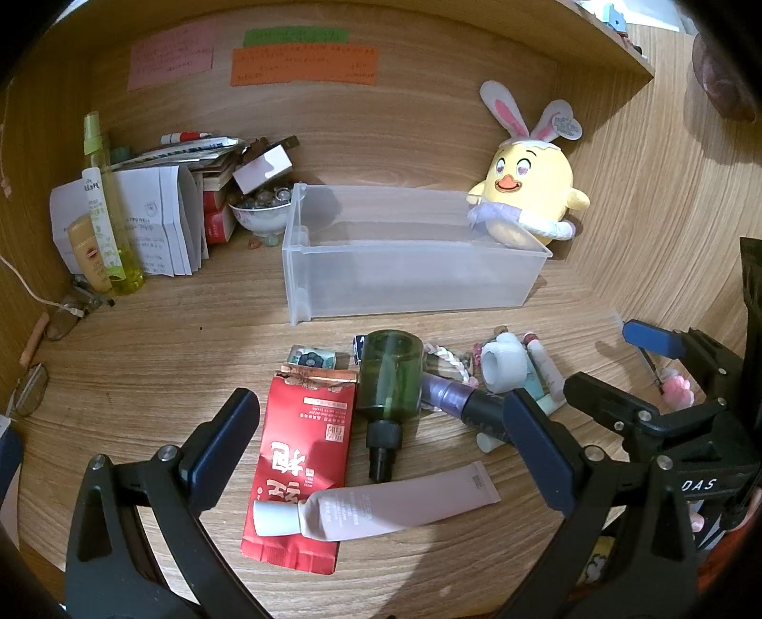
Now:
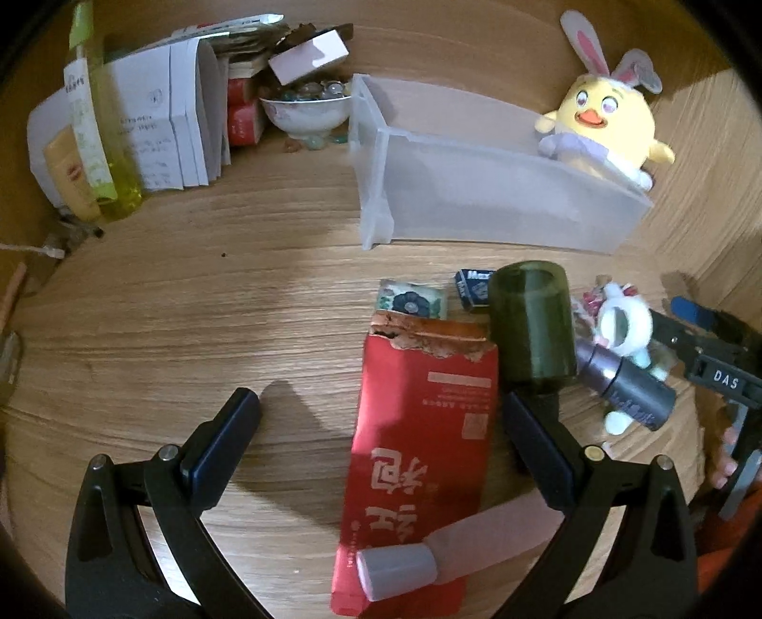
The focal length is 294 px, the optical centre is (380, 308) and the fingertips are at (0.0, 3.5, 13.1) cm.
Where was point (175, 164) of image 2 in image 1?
[168, 258]
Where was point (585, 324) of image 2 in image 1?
[456, 369]
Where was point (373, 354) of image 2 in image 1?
[274, 387]
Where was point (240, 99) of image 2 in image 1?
[213, 206]
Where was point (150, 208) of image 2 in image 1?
[149, 289]
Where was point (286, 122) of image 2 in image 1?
[248, 224]
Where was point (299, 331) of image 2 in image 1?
[244, 378]
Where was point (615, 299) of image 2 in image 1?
[489, 347]
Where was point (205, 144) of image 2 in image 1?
[188, 245]
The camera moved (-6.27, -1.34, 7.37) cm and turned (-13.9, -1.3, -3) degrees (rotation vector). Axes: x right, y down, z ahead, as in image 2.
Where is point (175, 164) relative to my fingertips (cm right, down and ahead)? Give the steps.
Match in image 1: (168, 258)
Lens distortion: too large to triangulate
Depth by eye ≈ 17.8 cm
Right of the camera ≈ -17.1 cm
Down from the camera ≈ -12.0 cm
Offset = (right, down, depth) − fingertips = (-17.1, -12.0, 17.8) − (0.0, 3.5, 13.1) = (-17.1, -15.5, 4.7) cm
Would closing now pinch that exact spot? no
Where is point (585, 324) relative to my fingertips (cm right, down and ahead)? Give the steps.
Match in image 1: (456, 369)
Lens distortion: too large to triangulate
Depth by eye ≈ 14.7 cm
Right of the camera ≈ 12.5 cm
Down from the camera ≈ 1.0 cm
Offset = (right, down, depth) − fingertips = (12.5, 1.0, 14.7) − (0.0, 3.5, 13.1) = (12.5, -2.5, 1.6) cm
Would closing now pinch that exact spot? no
